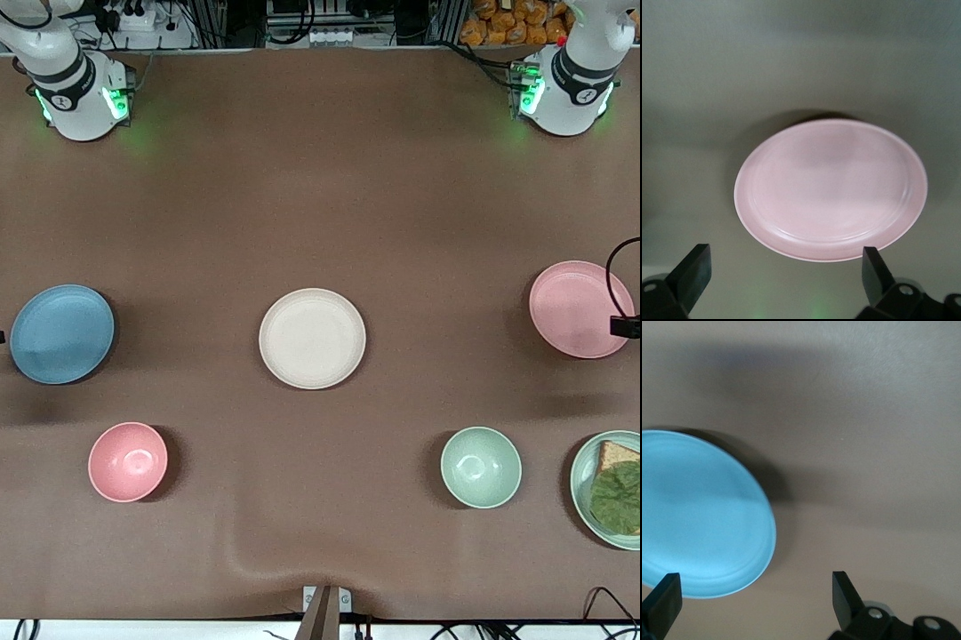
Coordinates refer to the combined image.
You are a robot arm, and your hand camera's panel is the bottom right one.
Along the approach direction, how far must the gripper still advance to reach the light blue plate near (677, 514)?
12.1 cm

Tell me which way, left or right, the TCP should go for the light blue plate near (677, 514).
left

